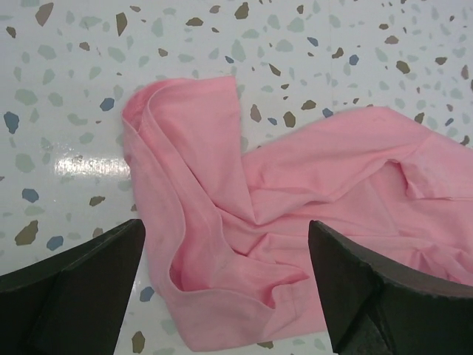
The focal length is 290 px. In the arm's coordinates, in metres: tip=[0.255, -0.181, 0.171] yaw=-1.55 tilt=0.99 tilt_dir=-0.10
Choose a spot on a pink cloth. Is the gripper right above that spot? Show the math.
Pink cloth: pixel (225, 214)
Where the gripper would land: (205, 223)
Gap right in the picture ≈ 0.020 m
Gap up in the picture ≈ 0.009 m
Picture right, in the arm's axes = (cos(yaw), sin(yaw)) = (cos(-1.55), sin(-1.55)) = (0.021, -1.000)
Picture up, in the arm's axes = (-sin(yaw), cos(yaw)) = (1.000, 0.021)
Move = gap right × picture right + gap up × picture up = 0.020 × (0.021, -1.000) + 0.009 × (1.000, 0.021) = (0.009, -0.020) m
Goal = tip + move = (0.255, -0.181) + (0.009, -0.020) = (0.264, -0.201) m
Length of the move = √(0.009² + (-0.020)²) = 0.022 m
Lined up (within 0.02 m)? 0.022 ≥ 0.02, so no
